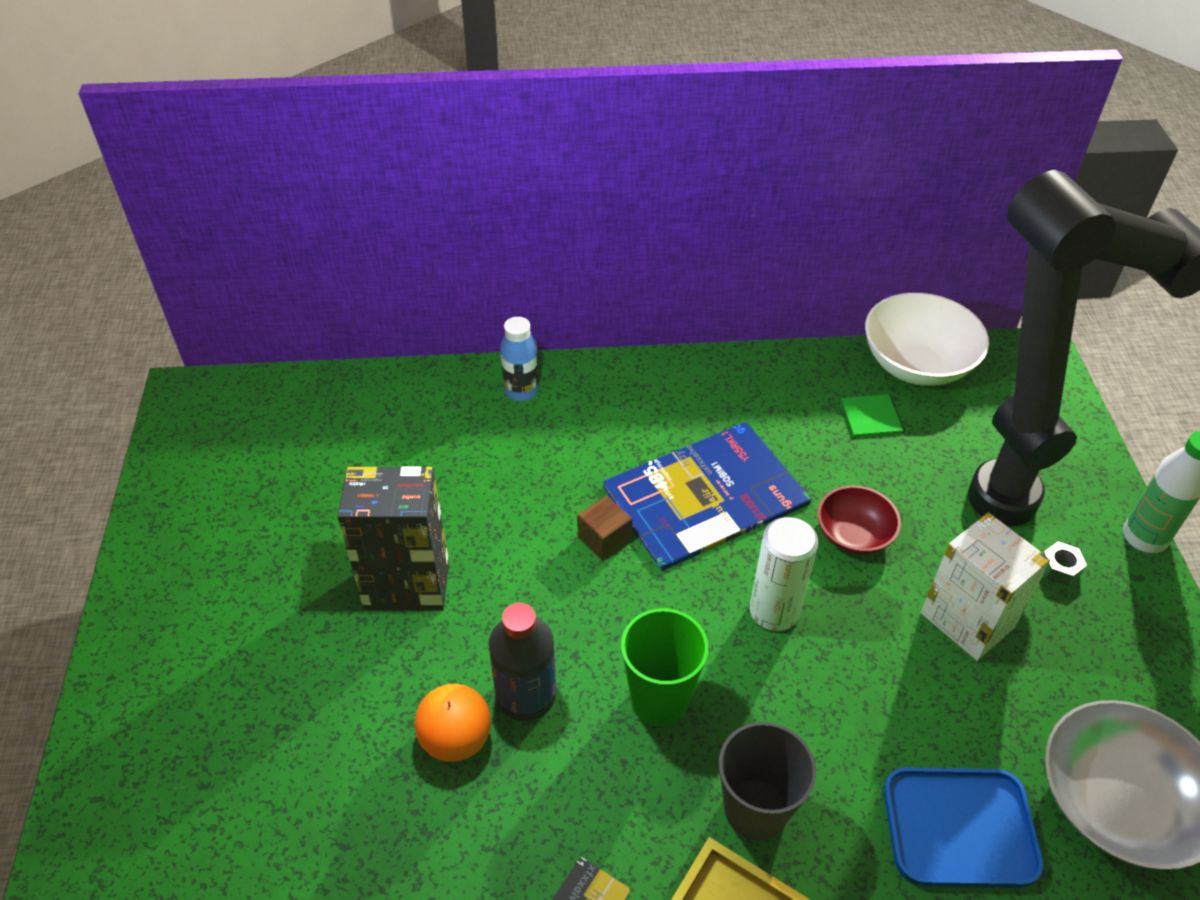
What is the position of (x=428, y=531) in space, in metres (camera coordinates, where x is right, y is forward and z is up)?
(-0.166, 1.069, -0.079)

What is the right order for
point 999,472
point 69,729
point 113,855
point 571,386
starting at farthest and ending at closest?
point 571,386
point 999,472
point 69,729
point 113,855

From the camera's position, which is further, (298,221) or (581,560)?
(298,221)

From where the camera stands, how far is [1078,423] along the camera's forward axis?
1.358 m

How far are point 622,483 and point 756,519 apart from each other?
0.159m

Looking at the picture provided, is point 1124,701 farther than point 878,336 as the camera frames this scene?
No

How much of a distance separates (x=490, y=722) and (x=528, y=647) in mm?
100

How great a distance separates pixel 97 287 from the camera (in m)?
2.471

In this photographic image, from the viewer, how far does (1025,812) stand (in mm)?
1026

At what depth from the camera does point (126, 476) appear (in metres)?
1.294

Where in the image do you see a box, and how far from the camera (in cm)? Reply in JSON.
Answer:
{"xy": [395, 537], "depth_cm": 107.6}

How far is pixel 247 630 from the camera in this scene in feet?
3.798

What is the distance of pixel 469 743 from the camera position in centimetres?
102.6

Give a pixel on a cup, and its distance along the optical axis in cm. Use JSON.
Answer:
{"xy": [663, 658], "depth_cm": 110.1}

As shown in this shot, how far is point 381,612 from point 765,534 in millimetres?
414

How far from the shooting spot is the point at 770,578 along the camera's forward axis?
109.4 centimetres

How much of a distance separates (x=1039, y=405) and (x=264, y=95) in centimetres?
92.0

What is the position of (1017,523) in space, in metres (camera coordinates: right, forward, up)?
(0.470, 1.245, -0.083)

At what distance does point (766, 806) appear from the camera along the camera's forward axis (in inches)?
40.61
